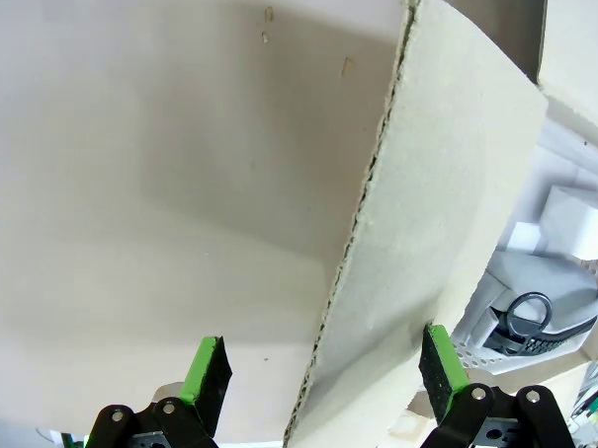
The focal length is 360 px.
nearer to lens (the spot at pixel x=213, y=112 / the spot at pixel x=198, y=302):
the spot at pixel x=213, y=112
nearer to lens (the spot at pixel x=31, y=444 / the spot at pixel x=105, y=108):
the spot at pixel x=105, y=108
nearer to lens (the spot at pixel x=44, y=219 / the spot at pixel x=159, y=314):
the spot at pixel x=44, y=219
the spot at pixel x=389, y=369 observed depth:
14 cm
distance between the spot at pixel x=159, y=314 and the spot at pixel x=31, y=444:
231 cm
